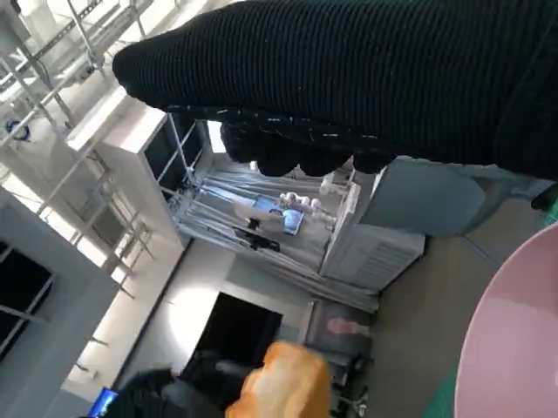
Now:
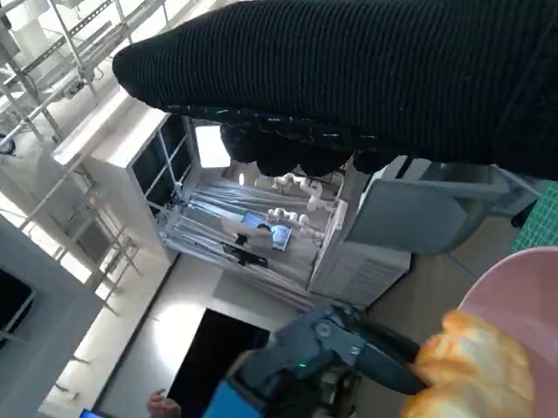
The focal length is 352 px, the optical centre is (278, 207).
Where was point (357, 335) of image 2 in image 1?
moved
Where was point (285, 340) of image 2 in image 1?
moved
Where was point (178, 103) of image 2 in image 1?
on the gripper
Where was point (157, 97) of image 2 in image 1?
on the gripper
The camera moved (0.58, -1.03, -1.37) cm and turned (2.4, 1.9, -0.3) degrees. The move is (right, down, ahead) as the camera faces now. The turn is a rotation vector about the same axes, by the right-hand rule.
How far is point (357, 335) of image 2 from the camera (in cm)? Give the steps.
In image 1: it moved, so can't triangulate
Depth by eye: about 16.1 cm
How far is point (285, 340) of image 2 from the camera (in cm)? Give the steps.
In image 1: it moved, so can't triangulate
Depth by eye: about 18.3 cm
